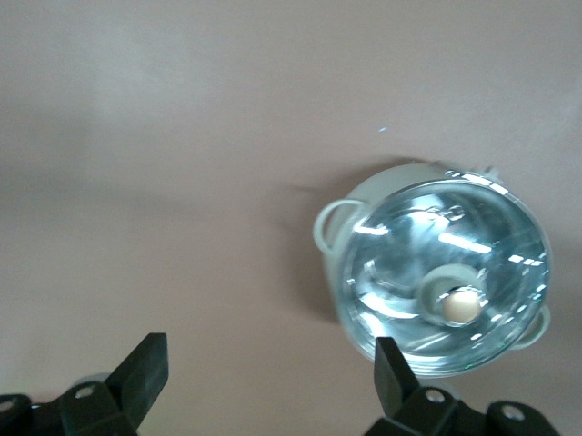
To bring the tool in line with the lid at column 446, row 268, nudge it right.
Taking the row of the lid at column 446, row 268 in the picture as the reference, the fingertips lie below it.
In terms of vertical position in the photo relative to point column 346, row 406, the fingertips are further up.
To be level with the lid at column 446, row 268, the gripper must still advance 0.19 meters.
